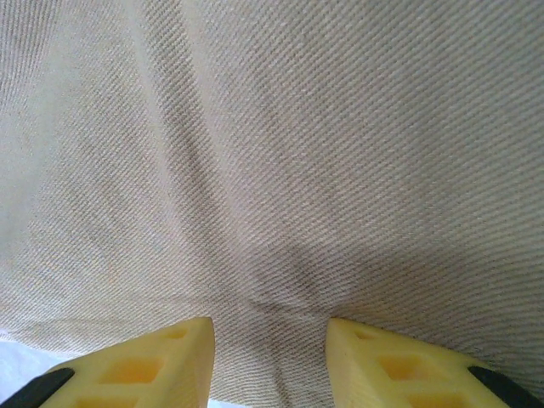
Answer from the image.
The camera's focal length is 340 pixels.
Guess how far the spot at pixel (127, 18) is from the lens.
Estimated at 0.101m.
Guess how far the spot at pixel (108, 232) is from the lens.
Estimated at 0.137m.
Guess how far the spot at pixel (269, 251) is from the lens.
Estimated at 0.099m.
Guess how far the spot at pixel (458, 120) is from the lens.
Estimated at 0.067m.
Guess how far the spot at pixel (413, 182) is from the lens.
Estimated at 0.074m.
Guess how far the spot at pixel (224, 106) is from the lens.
Estimated at 0.093m.
